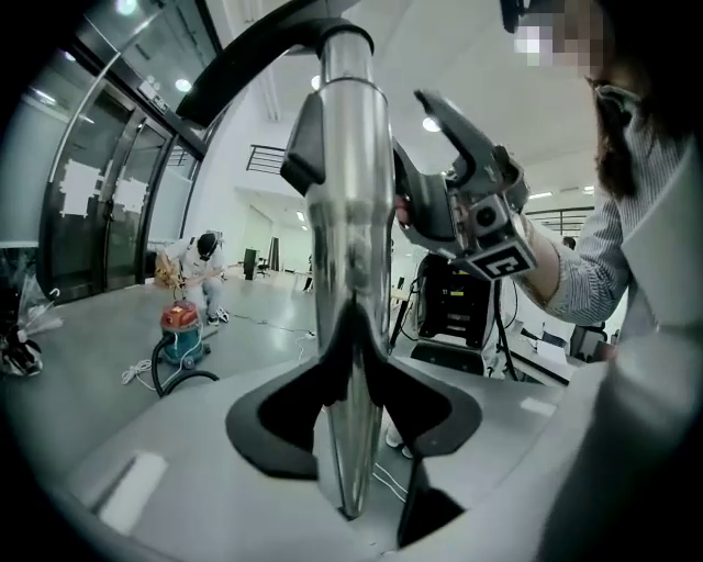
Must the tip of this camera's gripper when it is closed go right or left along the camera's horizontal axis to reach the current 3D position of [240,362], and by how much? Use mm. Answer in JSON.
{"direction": "left", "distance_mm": 938}

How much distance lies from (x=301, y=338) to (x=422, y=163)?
6.207 m

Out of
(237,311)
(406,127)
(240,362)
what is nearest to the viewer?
(240,362)

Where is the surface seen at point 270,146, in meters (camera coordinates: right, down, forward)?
(-2.285, -3.741, 3.702)

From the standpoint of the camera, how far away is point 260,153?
3689 mm

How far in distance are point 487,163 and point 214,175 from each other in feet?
14.766

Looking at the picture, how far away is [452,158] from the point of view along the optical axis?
4358 mm

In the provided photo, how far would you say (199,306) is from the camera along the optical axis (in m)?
1.375

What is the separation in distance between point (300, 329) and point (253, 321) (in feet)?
2.089

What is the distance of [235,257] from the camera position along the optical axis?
15.448 feet

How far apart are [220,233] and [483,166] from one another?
481.4cm

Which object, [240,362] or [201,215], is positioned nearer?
[240,362]

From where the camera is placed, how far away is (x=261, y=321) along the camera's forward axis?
202.5 centimetres

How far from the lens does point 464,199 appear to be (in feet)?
0.481

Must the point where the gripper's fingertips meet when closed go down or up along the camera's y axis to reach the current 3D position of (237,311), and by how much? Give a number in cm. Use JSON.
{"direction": "down", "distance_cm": 42.9}

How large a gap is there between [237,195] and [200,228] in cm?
177.4

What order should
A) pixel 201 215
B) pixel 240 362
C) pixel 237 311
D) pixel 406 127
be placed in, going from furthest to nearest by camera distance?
pixel 406 127 → pixel 201 215 → pixel 237 311 → pixel 240 362

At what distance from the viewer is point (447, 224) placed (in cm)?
14.9

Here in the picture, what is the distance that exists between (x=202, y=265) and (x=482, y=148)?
2.162m

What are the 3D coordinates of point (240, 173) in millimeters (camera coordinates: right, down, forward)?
(-3038, -2847, 3588)

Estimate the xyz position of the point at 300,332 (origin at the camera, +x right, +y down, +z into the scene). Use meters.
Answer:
(-0.659, 0.702, 2.038)

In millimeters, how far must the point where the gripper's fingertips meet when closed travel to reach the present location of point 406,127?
6172

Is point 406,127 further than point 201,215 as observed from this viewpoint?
Yes

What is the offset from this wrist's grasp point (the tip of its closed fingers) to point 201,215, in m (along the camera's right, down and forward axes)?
(-3.138, -1.359, 2.537)

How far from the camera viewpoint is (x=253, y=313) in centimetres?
219.5

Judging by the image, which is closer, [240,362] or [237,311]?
[240,362]

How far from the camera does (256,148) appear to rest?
363.2 centimetres
